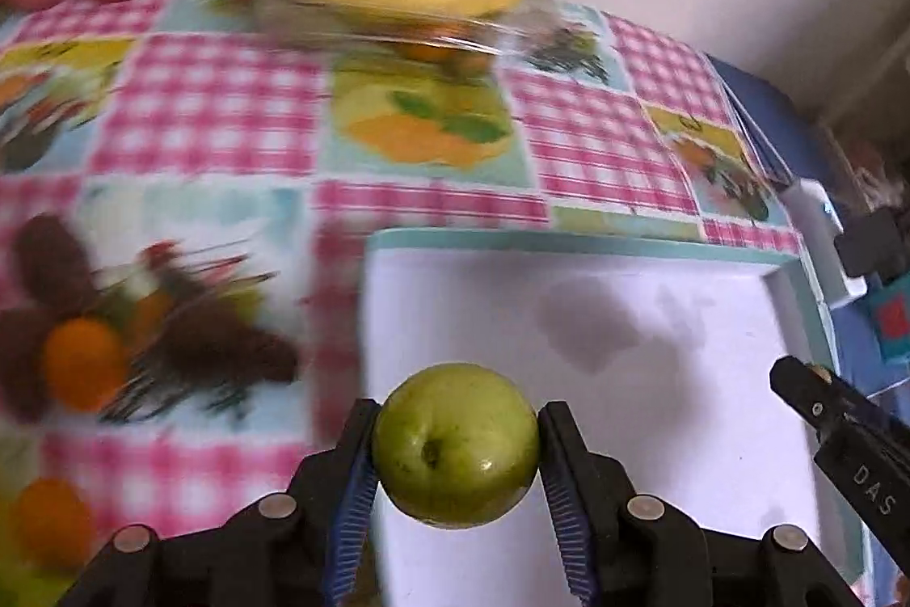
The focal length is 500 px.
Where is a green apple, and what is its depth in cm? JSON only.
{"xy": [457, 440], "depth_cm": 9.4}
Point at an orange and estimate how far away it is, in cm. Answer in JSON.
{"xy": [84, 356], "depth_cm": 14.4}
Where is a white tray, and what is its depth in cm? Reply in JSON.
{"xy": [659, 342], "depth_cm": 25.3}
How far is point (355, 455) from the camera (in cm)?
9.4
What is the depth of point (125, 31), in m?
0.245
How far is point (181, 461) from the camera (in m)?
0.166
